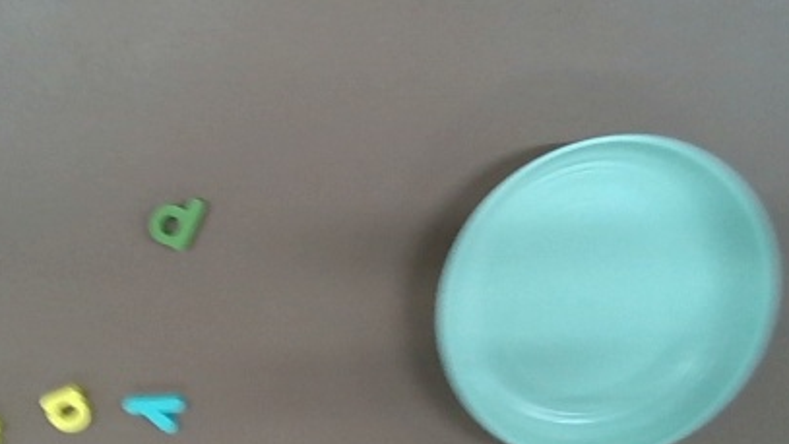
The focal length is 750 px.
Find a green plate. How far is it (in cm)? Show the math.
Location: (609, 295)
Edge pixels: (437, 299), (778, 299)
Apparent size = 778 - 437 = 341 px
Real size: about 20.2 cm
Depth = focal length * real size / apparent size = 750 * 20.2 / 341 = 44.4 cm
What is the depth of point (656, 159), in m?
0.42
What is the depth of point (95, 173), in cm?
43.0
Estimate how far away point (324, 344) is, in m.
0.46
